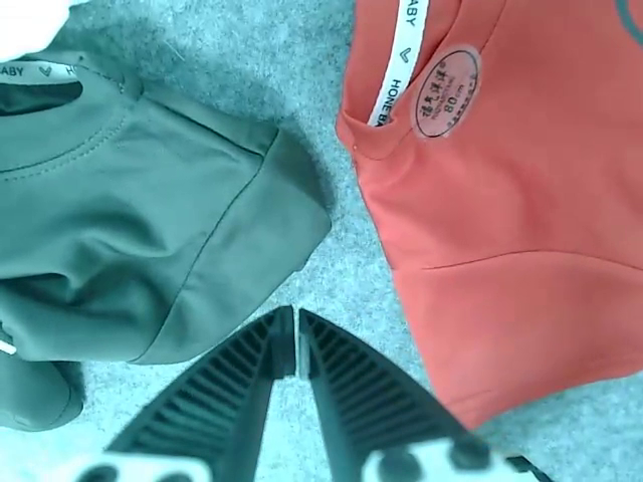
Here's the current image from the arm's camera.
How far back from the lens is the surface at <549, 168>?
8.0 in.
How far back from the lens is the surface at <609, 94>?
7.6 in.
How far back from the lens is the surface at <496, 140>?
7.8 in.
How far back from the lens is the surface at <484, 163>?
7.9 in.
